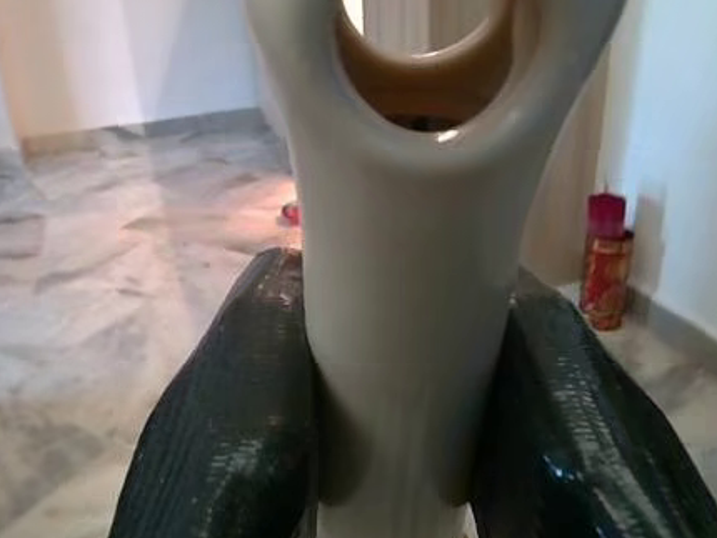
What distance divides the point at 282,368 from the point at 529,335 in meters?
0.028

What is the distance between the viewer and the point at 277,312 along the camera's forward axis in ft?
0.236

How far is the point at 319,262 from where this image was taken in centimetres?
6.2

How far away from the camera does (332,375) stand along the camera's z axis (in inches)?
2.61

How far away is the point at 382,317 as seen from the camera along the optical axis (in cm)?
6.1

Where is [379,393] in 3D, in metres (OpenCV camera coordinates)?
(0.002, 0.012, 0.066)

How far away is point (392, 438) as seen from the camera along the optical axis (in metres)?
0.071

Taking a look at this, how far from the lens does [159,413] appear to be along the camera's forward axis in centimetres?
7.5

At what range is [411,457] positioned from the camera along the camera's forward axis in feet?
0.245

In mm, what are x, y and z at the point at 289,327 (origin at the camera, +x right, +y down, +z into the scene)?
(-7, 6, 71)

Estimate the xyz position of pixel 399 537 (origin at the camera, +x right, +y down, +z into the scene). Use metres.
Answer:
(0.005, 0.032, 0.083)

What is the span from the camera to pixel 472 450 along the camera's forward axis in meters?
0.083

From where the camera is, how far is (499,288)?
67 mm
